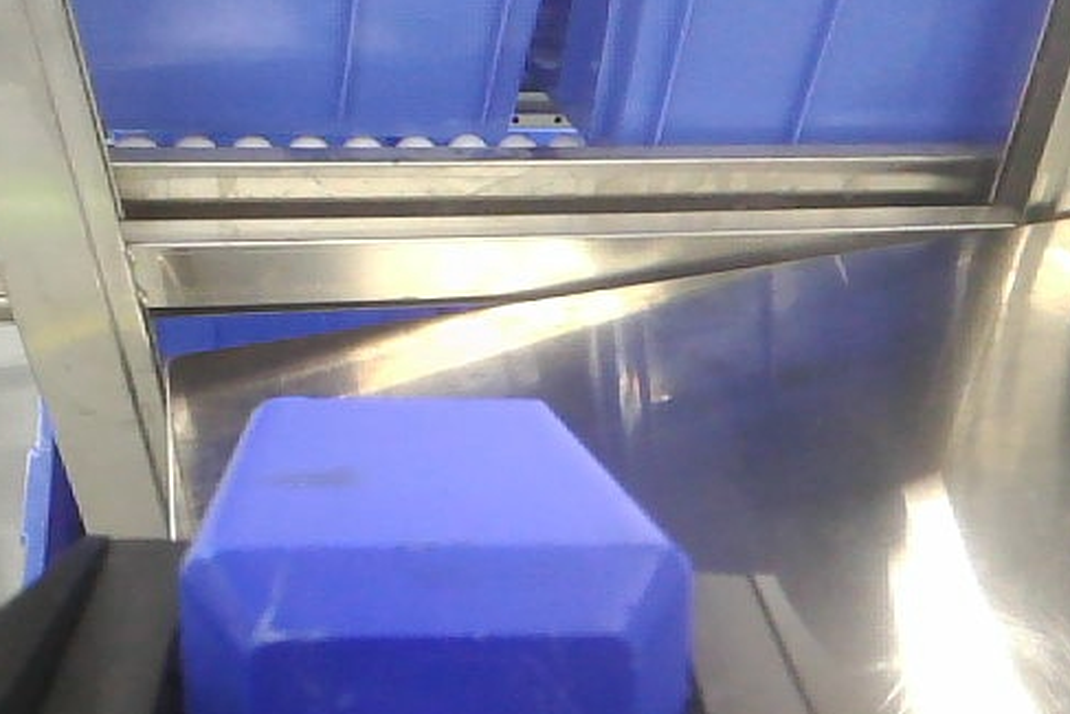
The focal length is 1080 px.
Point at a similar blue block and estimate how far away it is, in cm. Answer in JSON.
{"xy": [438, 614], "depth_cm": 7.7}
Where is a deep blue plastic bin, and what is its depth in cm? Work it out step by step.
Pixel: (741, 31)
Edges: (570, 32), (1040, 32)
Size in the image = 1040 − 570 = 470 px
Physical size ≈ 28.3 cm
Distance from the camera = focal length × physical size ÷ size in the image = 1080 × 28.3 ÷ 470 = 65.0 cm
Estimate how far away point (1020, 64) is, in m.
0.680
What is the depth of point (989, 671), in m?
0.424
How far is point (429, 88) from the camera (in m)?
0.684
